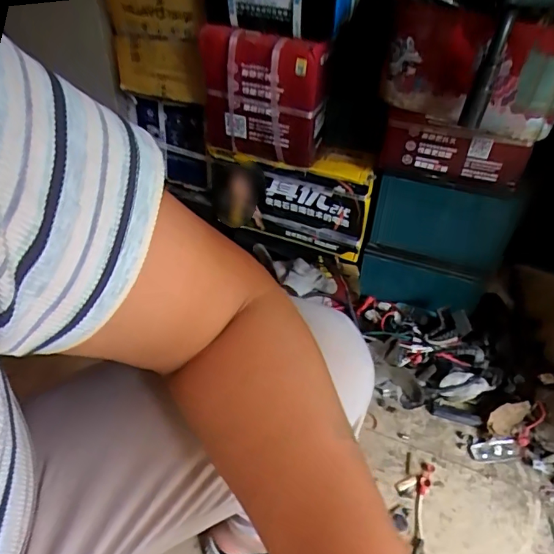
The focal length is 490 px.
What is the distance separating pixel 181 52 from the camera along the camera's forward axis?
84.0 cm

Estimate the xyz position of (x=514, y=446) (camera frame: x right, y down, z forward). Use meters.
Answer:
(0.386, 0.274, 0.793)

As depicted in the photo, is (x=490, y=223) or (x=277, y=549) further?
(x=490, y=223)

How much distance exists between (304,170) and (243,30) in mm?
237

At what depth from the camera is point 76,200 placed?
18.7cm

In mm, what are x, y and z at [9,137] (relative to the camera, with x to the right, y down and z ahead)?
(-88, -46, 161)

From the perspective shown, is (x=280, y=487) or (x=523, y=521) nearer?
(x=280, y=487)

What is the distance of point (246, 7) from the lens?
0.70m

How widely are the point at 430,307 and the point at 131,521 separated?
27.22 inches

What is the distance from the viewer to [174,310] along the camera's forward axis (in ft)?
0.88

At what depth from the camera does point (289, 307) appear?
11.94 inches

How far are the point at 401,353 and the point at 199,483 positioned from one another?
1.893 feet

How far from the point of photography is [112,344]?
0.28 meters

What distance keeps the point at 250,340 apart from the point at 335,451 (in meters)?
0.07

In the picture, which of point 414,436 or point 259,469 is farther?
point 414,436

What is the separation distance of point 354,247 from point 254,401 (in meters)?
0.68

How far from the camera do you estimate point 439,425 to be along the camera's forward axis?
814 millimetres

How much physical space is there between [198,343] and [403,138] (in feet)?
1.73

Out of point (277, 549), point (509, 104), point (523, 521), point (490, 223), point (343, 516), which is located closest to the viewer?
point (343, 516)

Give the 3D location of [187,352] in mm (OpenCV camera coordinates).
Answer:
(-52, 44, 283)

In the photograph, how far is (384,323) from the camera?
94.3 cm

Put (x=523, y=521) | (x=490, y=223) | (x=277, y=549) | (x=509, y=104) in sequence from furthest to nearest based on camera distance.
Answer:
(x=490, y=223)
(x=523, y=521)
(x=509, y=104)
(x=277, y=549)

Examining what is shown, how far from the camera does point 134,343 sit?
0.922 feet
